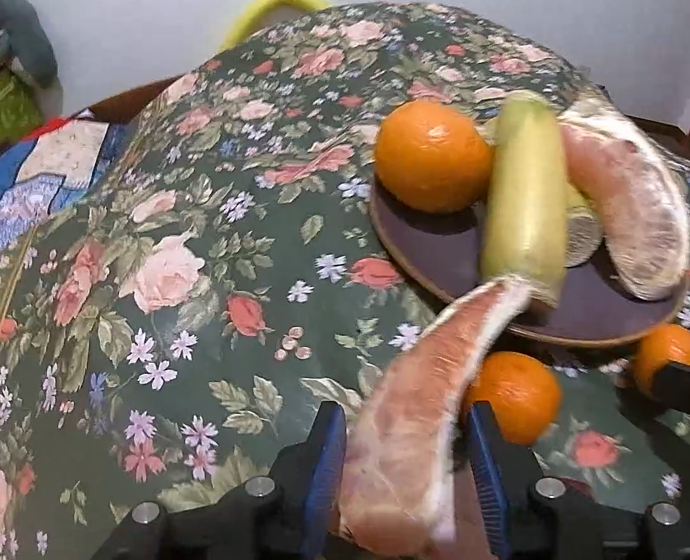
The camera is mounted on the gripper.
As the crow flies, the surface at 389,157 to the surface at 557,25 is 1621 millimeters.
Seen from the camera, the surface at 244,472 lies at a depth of 120 millimeters.
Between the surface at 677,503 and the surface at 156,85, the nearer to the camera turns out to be the surface at 677,503.
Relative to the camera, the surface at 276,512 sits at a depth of 73 millimeters.
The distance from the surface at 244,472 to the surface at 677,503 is 169 millimeters.
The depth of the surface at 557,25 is 1186 millimeters.
